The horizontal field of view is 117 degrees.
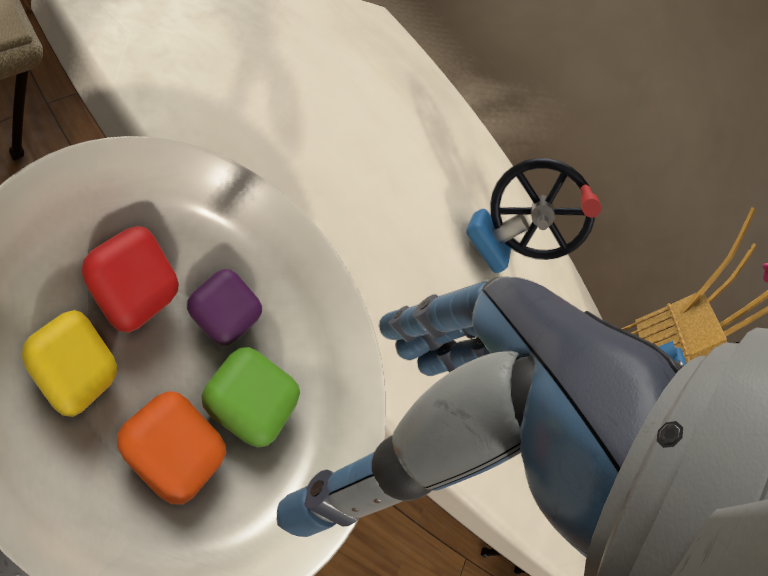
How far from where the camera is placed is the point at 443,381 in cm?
8.5

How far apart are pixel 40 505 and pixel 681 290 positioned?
282.0 cm

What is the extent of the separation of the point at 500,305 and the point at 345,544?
4.001 feet

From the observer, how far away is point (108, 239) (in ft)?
0.615

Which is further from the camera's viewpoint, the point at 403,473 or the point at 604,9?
the point at 604,9

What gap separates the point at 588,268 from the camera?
2.171 meters

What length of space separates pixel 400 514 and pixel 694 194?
2.268 metres

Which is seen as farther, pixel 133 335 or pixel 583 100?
pixel 583 100

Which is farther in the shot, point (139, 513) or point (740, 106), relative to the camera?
point (740, 106)

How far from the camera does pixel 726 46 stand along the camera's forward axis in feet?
3.642

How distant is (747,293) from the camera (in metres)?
1.723

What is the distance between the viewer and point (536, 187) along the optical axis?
6.705 feet

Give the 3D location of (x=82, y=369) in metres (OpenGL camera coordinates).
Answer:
(-0.145, -0.039, -0.138)

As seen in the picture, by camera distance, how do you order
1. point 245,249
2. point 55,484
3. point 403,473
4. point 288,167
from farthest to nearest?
point 288,167 → point 245,249 → point 55,484 → point 403,473

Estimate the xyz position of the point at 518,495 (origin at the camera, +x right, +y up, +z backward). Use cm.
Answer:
(17.5, -27.0, -41.9)

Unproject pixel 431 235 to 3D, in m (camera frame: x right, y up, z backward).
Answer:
(0.065, 0.072, -0.514)

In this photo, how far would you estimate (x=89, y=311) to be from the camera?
0.567 ft

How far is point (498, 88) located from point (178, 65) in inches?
76.50

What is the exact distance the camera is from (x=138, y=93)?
25.4cm

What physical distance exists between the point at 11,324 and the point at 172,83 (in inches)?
10.55

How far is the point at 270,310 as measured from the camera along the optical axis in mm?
259

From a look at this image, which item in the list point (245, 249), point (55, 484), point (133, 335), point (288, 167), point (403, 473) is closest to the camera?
point (403, 473)

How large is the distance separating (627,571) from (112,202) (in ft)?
0.878
